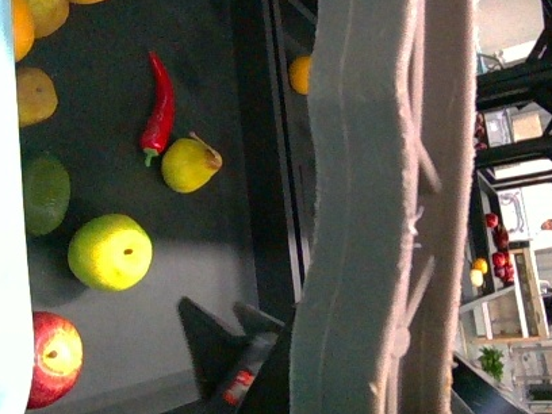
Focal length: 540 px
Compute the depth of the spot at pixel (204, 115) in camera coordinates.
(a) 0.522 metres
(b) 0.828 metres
b
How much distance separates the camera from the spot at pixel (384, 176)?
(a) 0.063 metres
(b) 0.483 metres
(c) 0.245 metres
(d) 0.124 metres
a
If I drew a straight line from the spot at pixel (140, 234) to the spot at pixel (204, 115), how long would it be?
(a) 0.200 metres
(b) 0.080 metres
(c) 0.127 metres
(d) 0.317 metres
d
